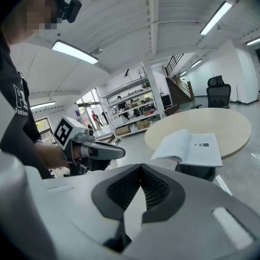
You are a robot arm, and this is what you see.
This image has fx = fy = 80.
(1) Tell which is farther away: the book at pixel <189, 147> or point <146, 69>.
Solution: Point <146, 69>.
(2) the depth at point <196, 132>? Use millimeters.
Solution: About 406mm.
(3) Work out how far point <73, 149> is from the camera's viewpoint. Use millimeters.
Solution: About 163mm.
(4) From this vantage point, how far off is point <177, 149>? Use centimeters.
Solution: About 34.0cm.
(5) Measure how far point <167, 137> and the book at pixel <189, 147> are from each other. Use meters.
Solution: About 0.202m.
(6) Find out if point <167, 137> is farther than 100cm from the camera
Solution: No.
